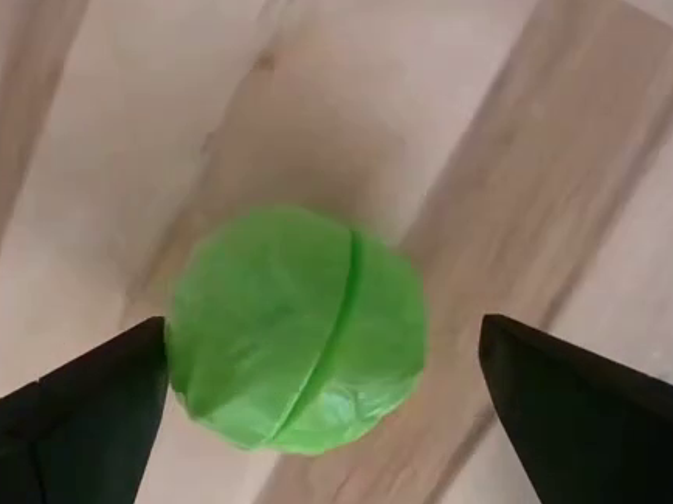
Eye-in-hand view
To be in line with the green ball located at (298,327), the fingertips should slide 8 millimetres to the left.
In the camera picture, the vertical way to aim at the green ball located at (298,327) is up.
